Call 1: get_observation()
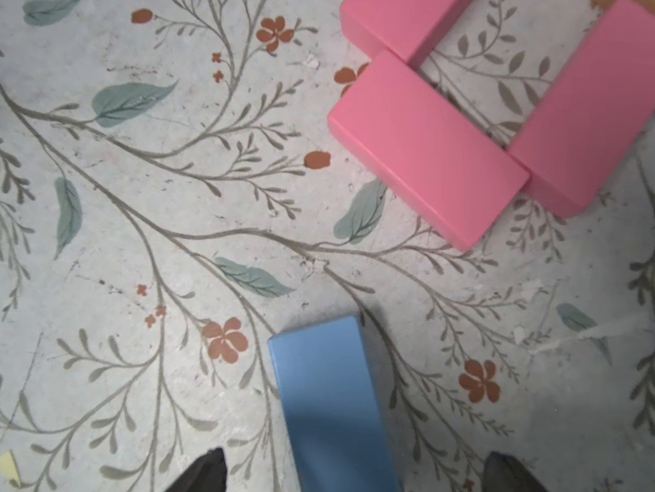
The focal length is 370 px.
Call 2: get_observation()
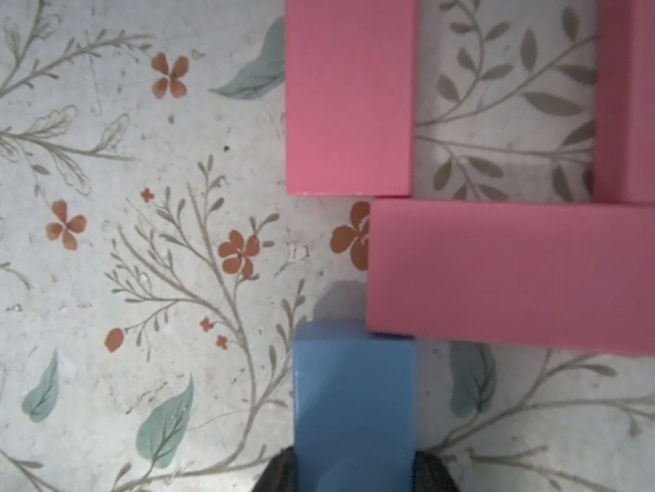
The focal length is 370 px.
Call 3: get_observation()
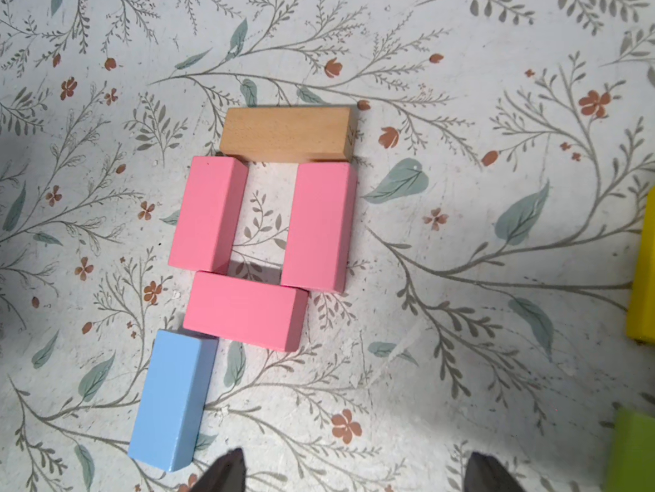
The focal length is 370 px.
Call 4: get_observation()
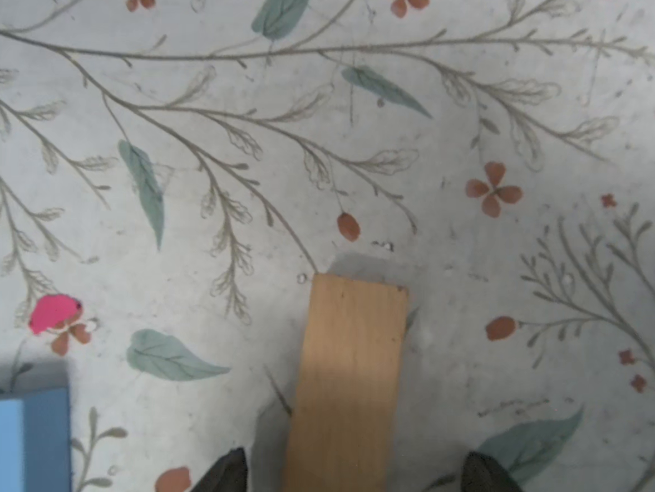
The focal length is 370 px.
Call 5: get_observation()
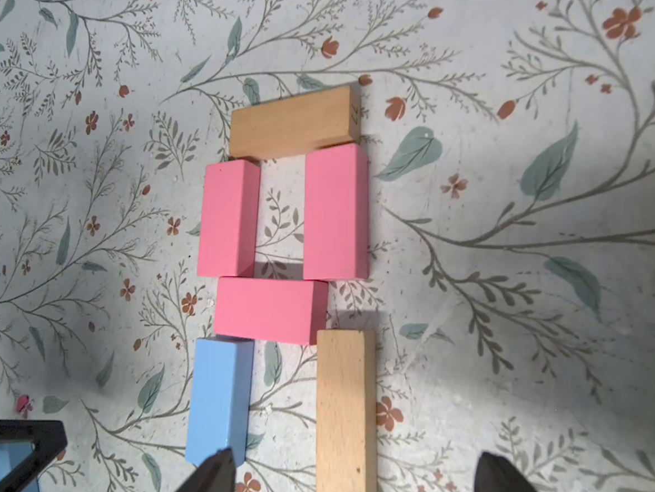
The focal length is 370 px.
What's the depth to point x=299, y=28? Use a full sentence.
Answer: The distance between the lens and point x=299, y=28 is 227 millimeters.
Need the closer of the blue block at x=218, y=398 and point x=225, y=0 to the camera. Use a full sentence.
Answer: Of the blue block at x=218, y=398 and point x=225, y=0, nearest the camera position is the blue block at x=218, y=398.
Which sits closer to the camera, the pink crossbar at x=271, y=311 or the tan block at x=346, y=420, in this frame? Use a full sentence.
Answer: Of the pink crossbar at x=271, y=311 and the tan block at x=346, y=420, the camera is closer to the tan block.
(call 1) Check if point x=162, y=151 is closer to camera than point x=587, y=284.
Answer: no
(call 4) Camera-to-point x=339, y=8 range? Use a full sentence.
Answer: Measured from the camera, point x=339, y=8 is 118 millimeters away.
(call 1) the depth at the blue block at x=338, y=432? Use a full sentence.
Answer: Looking through the camera, the blue block at x=338, y=432 is about 109 millimeters away.
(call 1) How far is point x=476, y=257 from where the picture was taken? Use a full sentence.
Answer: The image puts point x=476, y=257 at a depth of 125 millimeters.
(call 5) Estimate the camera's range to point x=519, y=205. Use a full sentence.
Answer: Point x=519, y=205 sits 153 millimeters from the camera.
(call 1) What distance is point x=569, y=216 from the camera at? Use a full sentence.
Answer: Point x=569, y=216 has a depth from the camera of 117 millimeters.
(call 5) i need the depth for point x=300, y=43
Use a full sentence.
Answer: Relative to the camera, point x=300, y=43 sits at a depth of 225 millimeters.
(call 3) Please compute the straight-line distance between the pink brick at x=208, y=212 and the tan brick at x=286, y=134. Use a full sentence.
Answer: The tan brick at x=286, y=134 lies at a distance from the pink brick at x=208, y=212 of about 59 millimeters.
